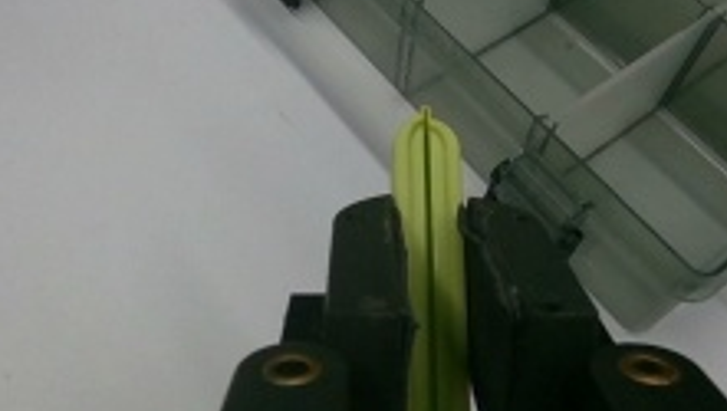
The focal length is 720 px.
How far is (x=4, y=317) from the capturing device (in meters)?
0.180

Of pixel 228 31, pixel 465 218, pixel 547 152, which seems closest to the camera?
pixel 465 218

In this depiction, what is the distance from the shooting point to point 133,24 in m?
0.230

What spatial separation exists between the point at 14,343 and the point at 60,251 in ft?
0.086

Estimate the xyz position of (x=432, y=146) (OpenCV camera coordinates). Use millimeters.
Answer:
(9, -8, 95)

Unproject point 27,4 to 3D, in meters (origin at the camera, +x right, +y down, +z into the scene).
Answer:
(-0.109, -0.065, 0.232)

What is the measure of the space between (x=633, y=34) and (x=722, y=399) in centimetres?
17.1

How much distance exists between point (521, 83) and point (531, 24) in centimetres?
2.5

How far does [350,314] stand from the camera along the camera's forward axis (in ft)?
0.240

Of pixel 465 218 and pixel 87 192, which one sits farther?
pixel 87 192

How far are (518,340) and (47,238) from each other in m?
0.155

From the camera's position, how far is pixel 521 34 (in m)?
0.232

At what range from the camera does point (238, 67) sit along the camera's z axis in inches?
8.78

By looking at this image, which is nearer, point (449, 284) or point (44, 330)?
point (449, 284)

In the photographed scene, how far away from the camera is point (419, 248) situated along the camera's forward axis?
0.310ft

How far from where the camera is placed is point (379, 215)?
3.65 inches

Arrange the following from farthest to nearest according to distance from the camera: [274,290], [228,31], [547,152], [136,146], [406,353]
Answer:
[228,31] → [136,146] → [274,290] → [547,152] → [406,353]

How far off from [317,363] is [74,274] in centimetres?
13.7

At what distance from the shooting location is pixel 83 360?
175 mm

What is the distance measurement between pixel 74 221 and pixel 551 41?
155mm

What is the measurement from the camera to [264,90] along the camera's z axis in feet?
0.718

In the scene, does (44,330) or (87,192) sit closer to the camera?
(44,330)

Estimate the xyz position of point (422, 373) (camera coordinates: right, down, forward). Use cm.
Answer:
(0.7, 2.1, 8.8)
